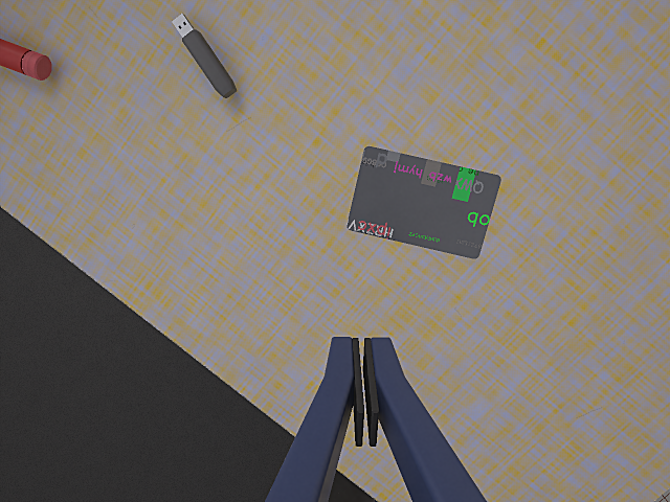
Q1. How far away from the viewer does the card at (423, 202) sit? No need to be exact. Tell me briefly.
A1. The camera is separated from the card at (423, 202) by 30 cm.

Q2. Tell me the distance from the viewpoint to the plug at (204, 56). No need to be exact. Tell me briefly.
A2. The plug at (204, 56) sits 29 cm from the camera.

Q3. Along the viewing direction, how far away is the spot at pixel (34, 391)? No need to be exact. Tell me briefly.
A3. The z-distance from the camera to the spot at pixel (34, 391) is 128 cm.

Q4. Next, the distance between the plug at (204, 56) and the card at (423, 202). No need to be exact. Tell me briefly.
A4. distance from the plug at (204, 56) to the card at (423, 202) is roughly 16 cm

